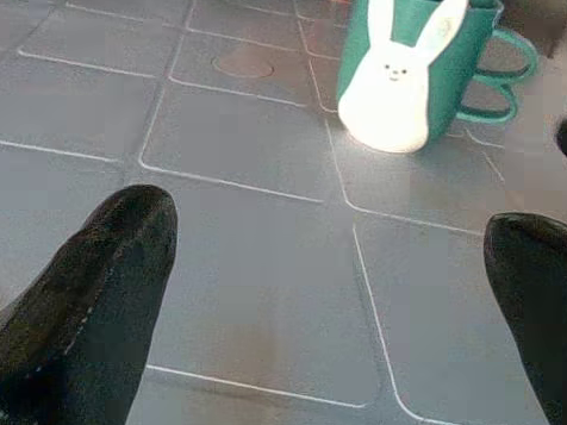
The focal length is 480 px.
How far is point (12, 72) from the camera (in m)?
0.30
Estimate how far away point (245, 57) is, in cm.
39.1
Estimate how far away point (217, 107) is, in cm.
31.1
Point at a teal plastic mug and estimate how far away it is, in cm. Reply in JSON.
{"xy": [416, 44], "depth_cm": 25.7}
